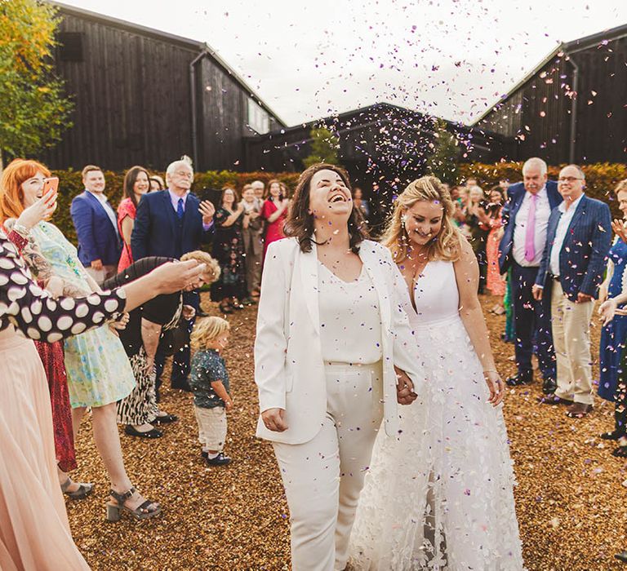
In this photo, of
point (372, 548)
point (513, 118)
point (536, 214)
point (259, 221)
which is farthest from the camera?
point (259, 221)

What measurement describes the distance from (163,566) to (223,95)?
15.8m

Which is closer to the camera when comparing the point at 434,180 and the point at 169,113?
the point at 434,180

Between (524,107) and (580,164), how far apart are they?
400 inches

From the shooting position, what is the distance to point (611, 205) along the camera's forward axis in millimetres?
11969

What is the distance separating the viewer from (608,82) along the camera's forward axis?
528 inches

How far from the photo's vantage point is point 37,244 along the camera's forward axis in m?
3.24

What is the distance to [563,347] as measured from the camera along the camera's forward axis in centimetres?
564

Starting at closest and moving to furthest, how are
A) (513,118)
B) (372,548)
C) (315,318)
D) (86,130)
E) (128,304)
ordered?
1. (128,304)
2. (315,318)
3. (372,548)
4. (513,118)
5. (86,130)

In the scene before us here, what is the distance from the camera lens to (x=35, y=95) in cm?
1394

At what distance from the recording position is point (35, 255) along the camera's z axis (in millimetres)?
3137

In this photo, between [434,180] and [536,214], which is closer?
[434,180]

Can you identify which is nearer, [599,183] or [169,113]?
[599,183]

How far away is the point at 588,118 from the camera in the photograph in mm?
14531

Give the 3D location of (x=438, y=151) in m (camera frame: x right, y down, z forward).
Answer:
(0.85, -0.92, 3.90)

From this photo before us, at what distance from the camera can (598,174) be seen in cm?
1170

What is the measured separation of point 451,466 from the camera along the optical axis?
2834mm

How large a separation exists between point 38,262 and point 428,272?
7.03ft

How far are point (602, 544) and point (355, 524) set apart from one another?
1.46m

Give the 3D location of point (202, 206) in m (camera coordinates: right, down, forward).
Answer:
(-1.09, -0.77, 5.57)

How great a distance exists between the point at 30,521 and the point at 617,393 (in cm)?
432

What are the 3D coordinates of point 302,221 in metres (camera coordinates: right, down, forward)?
(-0.05, -0.31, 2.74)

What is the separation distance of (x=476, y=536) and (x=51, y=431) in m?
2.00
